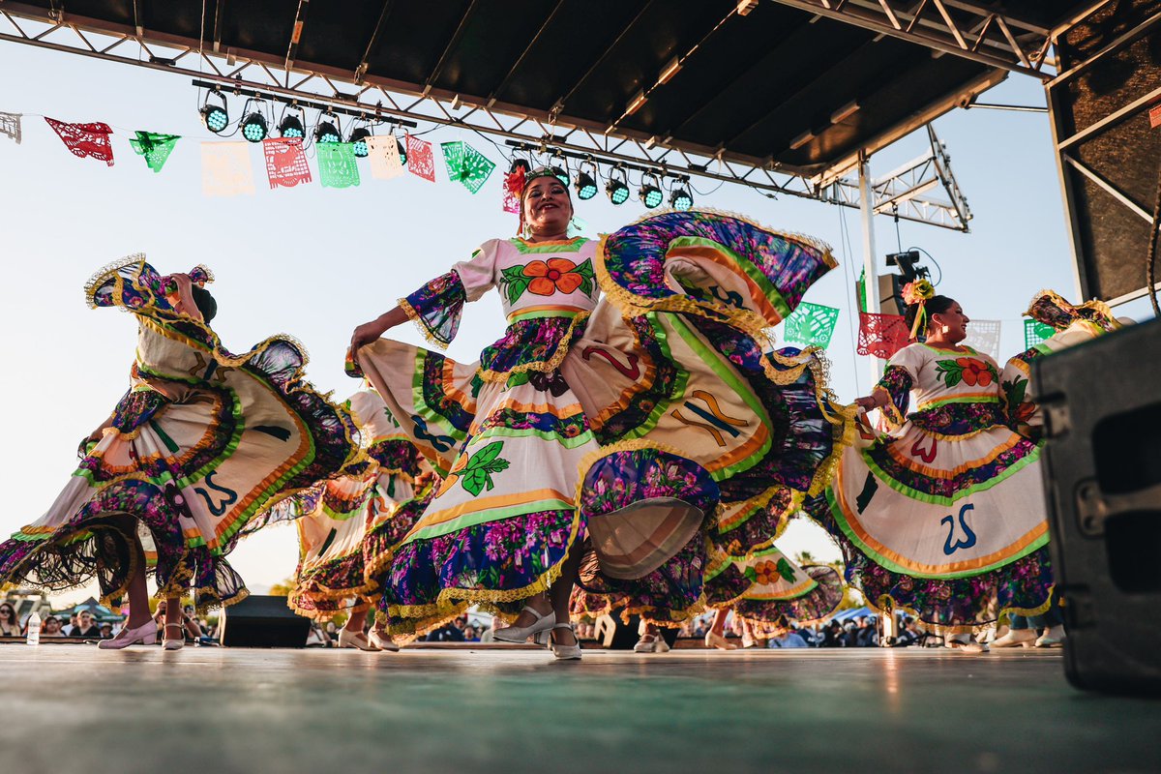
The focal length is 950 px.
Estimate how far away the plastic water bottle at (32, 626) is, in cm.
733.6
